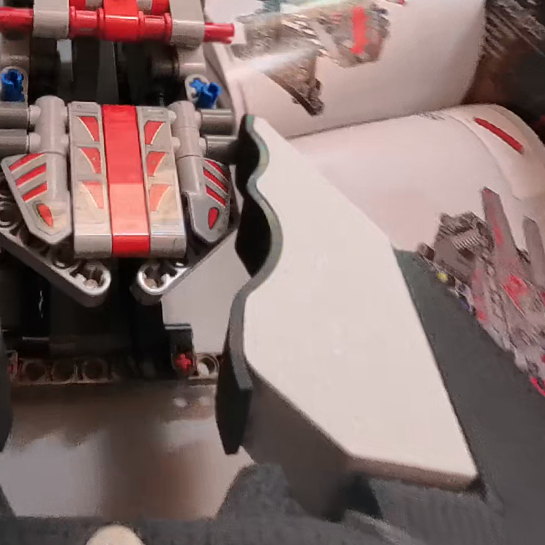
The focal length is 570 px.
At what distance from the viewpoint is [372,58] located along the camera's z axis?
0.813 ft

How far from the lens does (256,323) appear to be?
8.3 centimetres

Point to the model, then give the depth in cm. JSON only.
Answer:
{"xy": [112, 79], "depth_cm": 14.2}

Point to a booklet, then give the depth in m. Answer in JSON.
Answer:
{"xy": [353, 5], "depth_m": 0.251}

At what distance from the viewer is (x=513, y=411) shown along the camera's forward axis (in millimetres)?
81

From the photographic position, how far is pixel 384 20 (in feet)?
0.824

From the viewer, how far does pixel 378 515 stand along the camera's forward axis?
0.068 metres

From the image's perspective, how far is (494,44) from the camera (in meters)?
0.273
